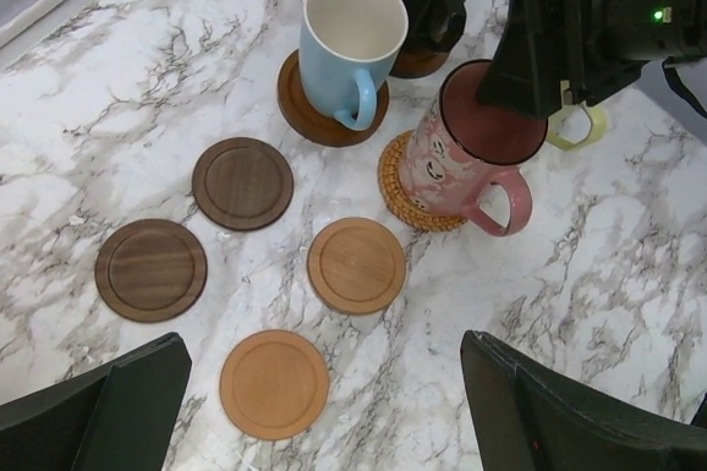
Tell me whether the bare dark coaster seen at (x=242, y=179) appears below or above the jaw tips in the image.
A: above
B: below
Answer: A
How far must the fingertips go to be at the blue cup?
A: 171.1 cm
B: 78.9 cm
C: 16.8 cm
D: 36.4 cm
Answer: D
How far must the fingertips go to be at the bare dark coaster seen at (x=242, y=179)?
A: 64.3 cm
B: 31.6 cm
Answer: B
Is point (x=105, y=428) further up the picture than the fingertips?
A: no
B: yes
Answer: A
